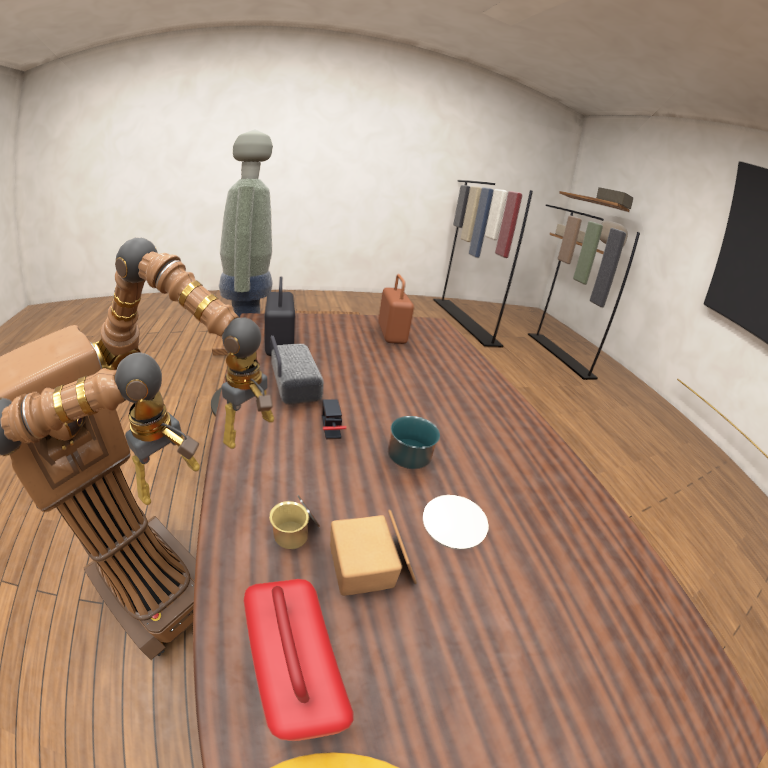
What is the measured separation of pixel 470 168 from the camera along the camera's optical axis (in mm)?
4375

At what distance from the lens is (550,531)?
840 millimetres

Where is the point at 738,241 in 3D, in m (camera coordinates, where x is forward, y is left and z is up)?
(2.218, -3.944, 1.585)

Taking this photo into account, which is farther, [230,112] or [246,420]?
[230,112]

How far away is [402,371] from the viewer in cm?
149.8

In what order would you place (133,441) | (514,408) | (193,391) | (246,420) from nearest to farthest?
(133,441), (246,420), (514,408), (193,391)

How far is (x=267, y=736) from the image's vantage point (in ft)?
1.16

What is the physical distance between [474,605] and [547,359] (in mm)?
3826

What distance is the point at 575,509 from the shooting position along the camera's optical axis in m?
0.92

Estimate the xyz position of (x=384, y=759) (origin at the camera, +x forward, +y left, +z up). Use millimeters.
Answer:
(346, -1, -634)

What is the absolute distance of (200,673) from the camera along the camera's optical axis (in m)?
0.42

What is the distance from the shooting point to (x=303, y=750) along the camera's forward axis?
0.34 meters

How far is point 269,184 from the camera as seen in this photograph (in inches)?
152.62

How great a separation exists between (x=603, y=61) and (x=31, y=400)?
506.4 cm

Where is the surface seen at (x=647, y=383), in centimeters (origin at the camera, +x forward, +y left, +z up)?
(387.8, -362.5, 0.7)

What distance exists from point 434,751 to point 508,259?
19.752 ft

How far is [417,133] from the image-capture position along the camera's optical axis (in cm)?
394.1

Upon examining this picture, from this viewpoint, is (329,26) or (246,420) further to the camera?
(329,26)

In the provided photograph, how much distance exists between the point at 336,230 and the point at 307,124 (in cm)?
155.1

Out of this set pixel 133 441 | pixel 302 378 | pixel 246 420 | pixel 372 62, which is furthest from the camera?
pixel 372 62

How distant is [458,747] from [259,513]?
0.68 m

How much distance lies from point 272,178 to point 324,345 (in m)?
3.54

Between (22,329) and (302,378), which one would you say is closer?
(302,378)
